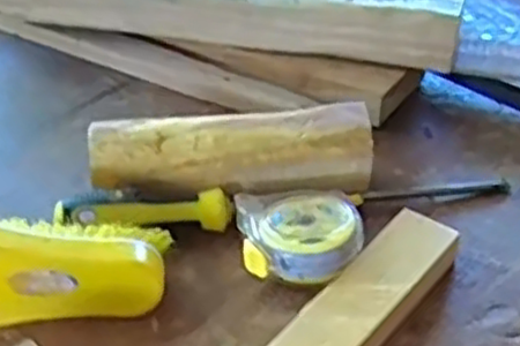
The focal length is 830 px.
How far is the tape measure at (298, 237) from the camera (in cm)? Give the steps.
Opposite edges: (237, 228), (364, 228)
Actual size ~ 7.5 cm
Size in pixels = 364 - 237 = 127 px
Distance = focal length * actual size / size in pixels = 830 * 7.5 / 127 = 49.0 cm
